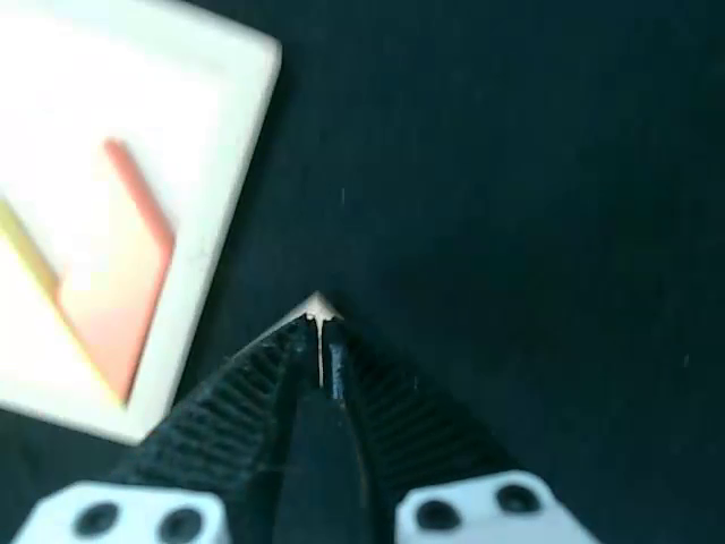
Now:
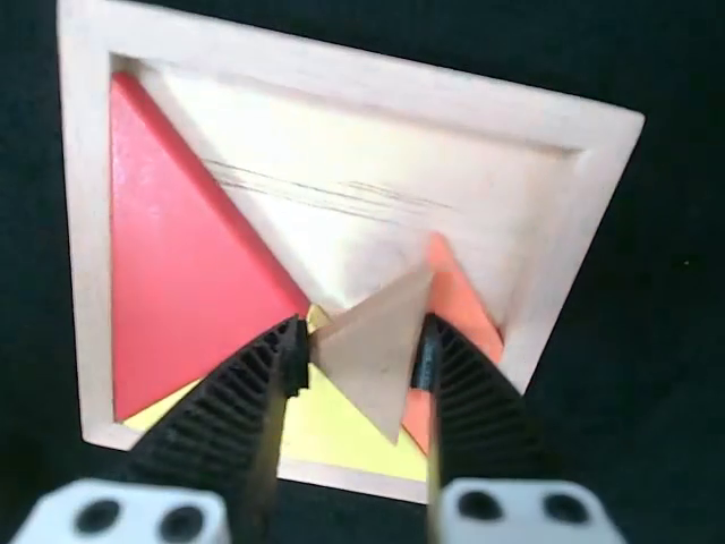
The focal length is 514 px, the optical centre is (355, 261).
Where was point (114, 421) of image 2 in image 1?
out of view
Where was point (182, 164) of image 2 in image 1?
out of view
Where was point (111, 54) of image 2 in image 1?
out of view
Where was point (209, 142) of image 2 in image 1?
out of view
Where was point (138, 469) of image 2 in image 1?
on the gripper
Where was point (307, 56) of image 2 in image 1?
out of view
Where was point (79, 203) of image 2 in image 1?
out of view
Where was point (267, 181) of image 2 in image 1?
out of view
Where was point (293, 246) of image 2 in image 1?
out of view
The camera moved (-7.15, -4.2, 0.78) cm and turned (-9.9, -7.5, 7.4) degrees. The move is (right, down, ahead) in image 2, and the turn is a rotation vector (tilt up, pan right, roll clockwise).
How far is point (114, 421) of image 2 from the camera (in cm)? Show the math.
Same point in image 1: out of view, so can't triangulate
Depth ≈ 16.2 cm
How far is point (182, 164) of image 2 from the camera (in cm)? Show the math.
Same point in image 1: out of view, so can't triangulate
Depth ≈ 12.4 cm
